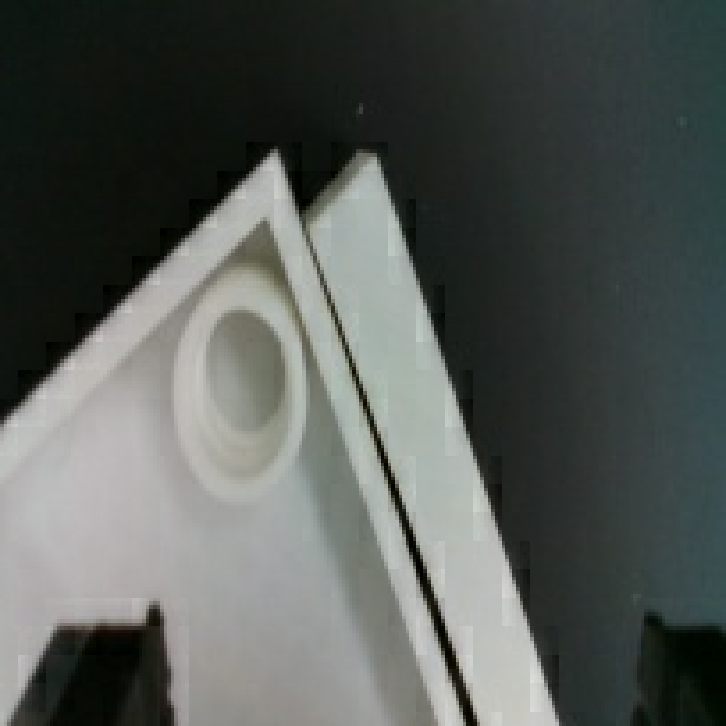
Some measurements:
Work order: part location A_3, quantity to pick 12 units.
How far away does pixel (51, 596) sit from the point where this was shot? Tell me briefly. 16.7 cm from the camera.
Along the viewing direction, how far away is pixel (211, 717)? Tell me briefly. Close to 17.9 cm.
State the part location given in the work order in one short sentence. The part location is A_3.
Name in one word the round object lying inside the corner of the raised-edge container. Ring
Camera-to-plain white bar located at (407, 435) range? Tell me briefly. Somewhere near 15.1 cm.
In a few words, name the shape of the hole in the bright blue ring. The ring is white; its hole is round.
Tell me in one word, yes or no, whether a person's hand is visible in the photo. No
Distance of pixel (677, 48) from the lens? Tell me briefly. Depth: 17.8 cm.
